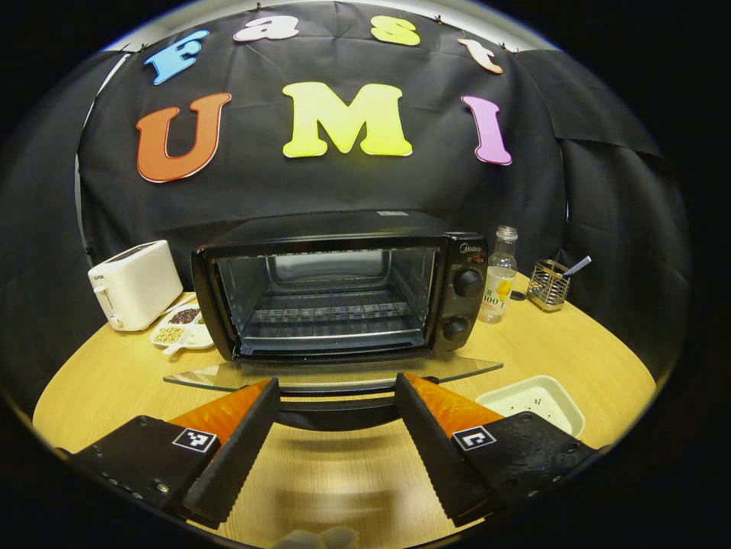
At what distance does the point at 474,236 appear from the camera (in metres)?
0.235

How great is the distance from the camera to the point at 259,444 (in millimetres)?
82

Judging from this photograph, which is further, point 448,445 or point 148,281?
point 148,281

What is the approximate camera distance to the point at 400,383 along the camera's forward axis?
135mm

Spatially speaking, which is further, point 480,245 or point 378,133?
point 378,133

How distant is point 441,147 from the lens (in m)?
0.568

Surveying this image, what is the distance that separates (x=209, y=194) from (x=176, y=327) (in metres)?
0.369

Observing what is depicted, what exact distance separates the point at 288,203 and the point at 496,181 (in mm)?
615

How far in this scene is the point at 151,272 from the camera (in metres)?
0.359

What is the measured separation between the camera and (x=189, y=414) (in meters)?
0.072

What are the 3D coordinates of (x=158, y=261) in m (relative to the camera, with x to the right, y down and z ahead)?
(-0.450, -0.038, 0.389)

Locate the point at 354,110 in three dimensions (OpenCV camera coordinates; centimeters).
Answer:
(-1.4, -48.0, 49.6)

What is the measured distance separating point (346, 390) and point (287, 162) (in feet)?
1.844

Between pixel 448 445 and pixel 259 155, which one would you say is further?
pixel 259 155

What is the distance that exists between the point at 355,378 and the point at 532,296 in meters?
0.416

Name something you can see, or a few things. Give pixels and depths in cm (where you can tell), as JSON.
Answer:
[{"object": "round wooden table", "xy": [105, 380]}, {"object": "electric oven", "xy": [342, 294], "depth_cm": 41.2}, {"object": "white tray", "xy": [531, 401]}]

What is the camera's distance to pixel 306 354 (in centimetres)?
27.3

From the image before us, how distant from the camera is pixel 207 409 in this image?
0.082 meters
